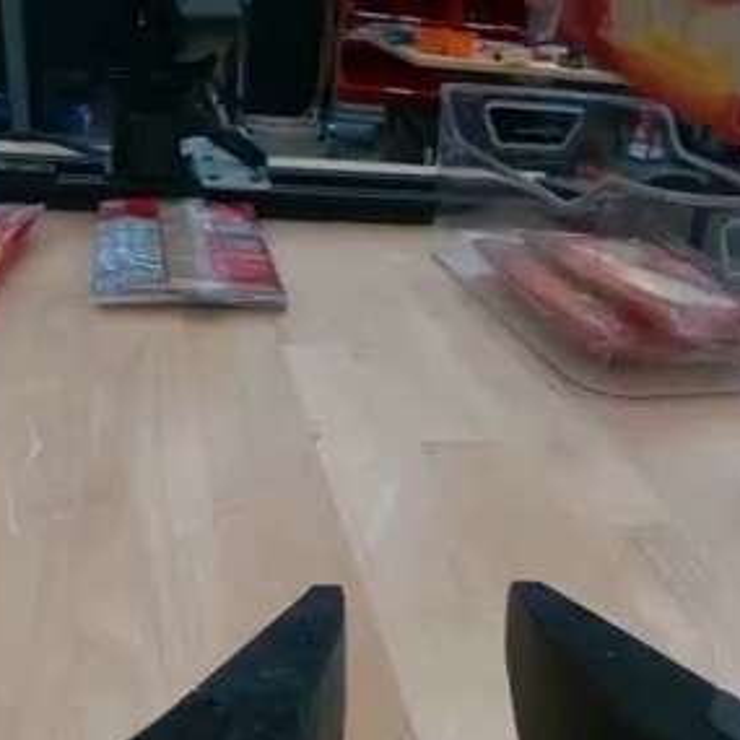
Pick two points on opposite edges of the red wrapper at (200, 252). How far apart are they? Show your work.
Actual size ≈ 10.0 cm
Opposite edges: (95, 251), (269, 254)
Size in the image = √((269 - 95)² + (254 - 251)²) = 174 px
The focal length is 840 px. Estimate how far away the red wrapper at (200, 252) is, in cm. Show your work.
Depth = focal length · actual size / size in the image = 840 · 10.0 / 174 = 48.3 cm
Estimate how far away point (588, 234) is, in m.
0.437
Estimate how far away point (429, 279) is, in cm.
53.4
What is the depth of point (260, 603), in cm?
26.9
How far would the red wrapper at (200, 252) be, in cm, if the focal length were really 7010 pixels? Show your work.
Depth = focal length · actual size / size in the image = 7010 · 10.0 / 174 = 402.9 cm
